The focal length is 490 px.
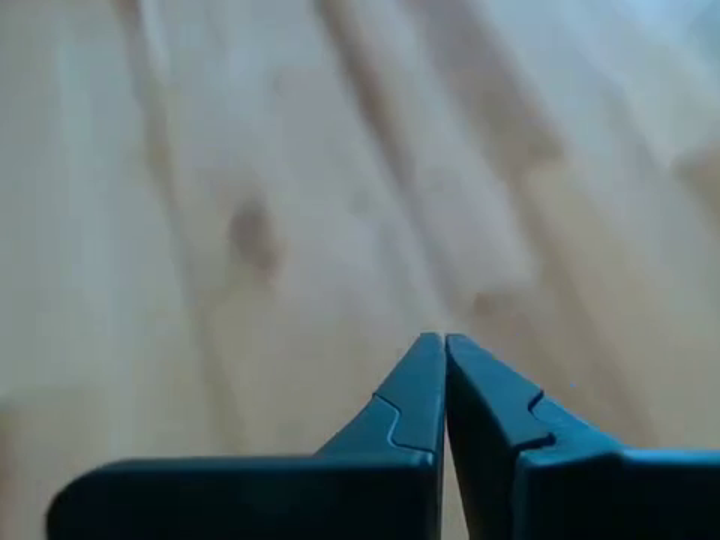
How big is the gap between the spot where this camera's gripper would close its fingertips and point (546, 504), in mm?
58

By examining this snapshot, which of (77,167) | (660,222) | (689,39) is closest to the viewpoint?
(660,222)

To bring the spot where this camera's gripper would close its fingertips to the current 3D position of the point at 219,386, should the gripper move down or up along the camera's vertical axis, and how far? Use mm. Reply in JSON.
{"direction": "down", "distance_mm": 25}

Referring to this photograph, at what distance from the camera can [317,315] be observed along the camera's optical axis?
197 mm

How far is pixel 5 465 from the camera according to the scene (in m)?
0.18

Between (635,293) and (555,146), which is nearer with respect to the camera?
(635,293)

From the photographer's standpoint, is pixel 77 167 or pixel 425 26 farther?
pixel 425 26

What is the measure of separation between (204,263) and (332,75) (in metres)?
0.12

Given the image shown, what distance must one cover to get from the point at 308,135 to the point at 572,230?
0.13 m

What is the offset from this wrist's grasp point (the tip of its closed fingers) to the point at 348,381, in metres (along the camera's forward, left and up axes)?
(0.078, 0.025, -0.024)

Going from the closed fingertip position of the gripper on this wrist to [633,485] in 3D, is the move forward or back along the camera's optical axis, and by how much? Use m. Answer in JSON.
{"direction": "back", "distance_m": 0.073}

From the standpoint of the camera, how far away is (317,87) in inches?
9.68

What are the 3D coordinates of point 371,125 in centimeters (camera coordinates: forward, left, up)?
(23.5, -0.6, 7.0)

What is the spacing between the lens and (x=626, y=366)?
0.599ft

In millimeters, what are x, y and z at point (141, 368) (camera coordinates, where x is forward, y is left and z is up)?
(191, 82, -37)

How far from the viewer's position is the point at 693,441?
170 mm

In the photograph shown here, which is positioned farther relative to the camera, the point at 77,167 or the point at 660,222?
the point at 77,167

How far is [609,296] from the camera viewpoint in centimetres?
19.5

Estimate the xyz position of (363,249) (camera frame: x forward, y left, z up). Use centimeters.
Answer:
(20.8, -0.2, 0.9)

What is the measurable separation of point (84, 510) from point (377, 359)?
0.16 m

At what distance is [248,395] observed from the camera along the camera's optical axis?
0.608 feet

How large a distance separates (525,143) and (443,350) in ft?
0.55

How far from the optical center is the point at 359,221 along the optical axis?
21.4cm

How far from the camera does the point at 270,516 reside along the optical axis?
0.117ft

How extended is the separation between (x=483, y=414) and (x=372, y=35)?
9.42 inches

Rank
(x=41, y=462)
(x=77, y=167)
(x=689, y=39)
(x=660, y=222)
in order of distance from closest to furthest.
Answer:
(x=41, y=462) → (x=660, y=222) → (x=77, y=167) → (x=689, y=39)

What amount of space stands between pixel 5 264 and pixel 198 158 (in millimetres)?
88
